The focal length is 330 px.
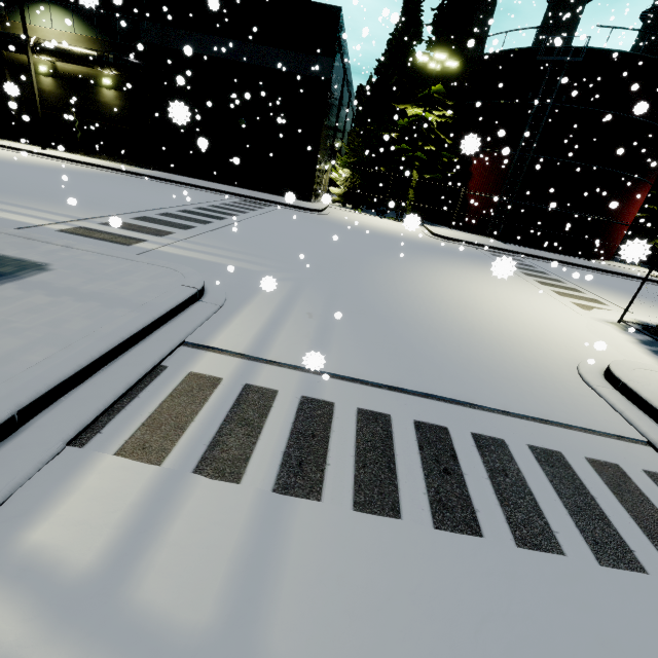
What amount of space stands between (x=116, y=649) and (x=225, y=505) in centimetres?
94

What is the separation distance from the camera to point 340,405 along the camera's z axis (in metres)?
4.01

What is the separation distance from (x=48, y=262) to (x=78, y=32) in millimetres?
26751

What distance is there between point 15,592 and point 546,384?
6.54m

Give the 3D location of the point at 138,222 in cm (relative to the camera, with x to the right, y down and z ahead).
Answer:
(-599, -334, 1034)

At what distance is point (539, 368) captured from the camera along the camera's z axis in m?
5.97

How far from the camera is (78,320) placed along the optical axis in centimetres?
410

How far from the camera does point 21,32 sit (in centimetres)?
2164

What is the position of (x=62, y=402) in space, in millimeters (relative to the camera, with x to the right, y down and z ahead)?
(-2522, 695, 3109)

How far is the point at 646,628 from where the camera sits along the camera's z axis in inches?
91.7

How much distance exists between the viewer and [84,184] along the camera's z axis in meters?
14.8

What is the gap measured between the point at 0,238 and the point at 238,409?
6.29 meters

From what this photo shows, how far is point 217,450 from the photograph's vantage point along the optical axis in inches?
121

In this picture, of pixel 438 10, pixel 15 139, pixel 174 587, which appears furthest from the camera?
pixel 15 139

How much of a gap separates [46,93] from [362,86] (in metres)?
41.6

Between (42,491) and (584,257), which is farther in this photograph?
(584,257)

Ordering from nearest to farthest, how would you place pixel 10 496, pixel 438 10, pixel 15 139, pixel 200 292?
pixel 10 496
pixel 200 292
pixel 438 10
pixel 15 139

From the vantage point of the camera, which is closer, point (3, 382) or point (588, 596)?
point (588, 596)

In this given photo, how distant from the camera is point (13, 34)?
20.6 m

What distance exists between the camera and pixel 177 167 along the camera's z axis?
24062mm

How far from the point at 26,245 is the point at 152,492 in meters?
6.19

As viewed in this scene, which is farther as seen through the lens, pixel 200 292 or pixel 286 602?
pixel 200 292

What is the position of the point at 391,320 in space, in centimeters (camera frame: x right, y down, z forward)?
(128, -18, 677)
